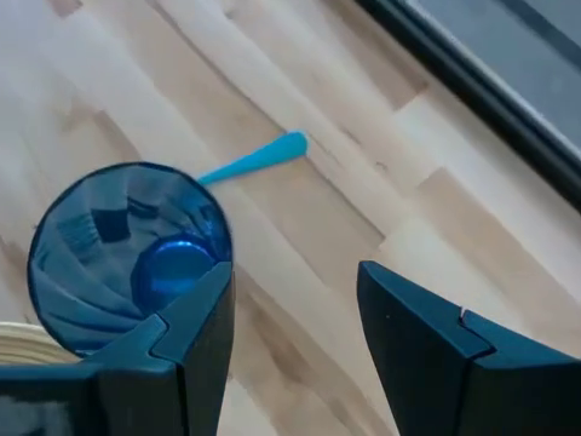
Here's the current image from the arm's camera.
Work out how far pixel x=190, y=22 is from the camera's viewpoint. About 33.2 centimetres.
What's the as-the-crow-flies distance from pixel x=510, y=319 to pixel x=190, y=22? About 34.2 centimetres apart.
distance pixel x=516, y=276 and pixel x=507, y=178 approx 7.6 centimetres
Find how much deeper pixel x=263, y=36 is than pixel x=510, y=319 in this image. Something like 4.8 centimetres.
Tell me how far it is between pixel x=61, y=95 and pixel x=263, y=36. I get 17.3 centimetres.
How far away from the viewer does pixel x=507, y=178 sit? I'd say 31.3 centimetres.
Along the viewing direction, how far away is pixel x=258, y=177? Pixel x=258, y=177 sits about 29.9 centimetres away.
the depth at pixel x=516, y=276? Around 29.3 centimetres.
